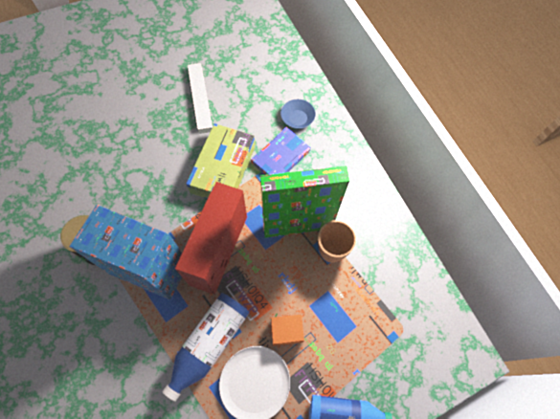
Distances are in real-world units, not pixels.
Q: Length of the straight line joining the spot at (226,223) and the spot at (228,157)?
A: 21.4 centimetres
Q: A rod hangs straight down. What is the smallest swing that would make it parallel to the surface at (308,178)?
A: 90°
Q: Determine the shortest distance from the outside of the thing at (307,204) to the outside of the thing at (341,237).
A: 1.1 centimetres
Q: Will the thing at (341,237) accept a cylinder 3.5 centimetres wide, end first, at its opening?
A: Yes
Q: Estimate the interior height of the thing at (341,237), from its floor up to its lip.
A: 8.9 centimetres
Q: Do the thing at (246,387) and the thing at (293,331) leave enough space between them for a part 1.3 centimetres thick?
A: No
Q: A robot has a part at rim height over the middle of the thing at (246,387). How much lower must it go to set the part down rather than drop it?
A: 0.9 centimetres
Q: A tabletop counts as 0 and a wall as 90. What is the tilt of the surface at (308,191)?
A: 90°
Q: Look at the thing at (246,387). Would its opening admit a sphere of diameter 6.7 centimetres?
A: Yes
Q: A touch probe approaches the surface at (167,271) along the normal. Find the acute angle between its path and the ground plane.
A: 0°
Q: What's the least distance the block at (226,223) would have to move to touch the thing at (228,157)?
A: 1.2 centimetres
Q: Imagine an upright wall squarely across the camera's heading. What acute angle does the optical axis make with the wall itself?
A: 21°
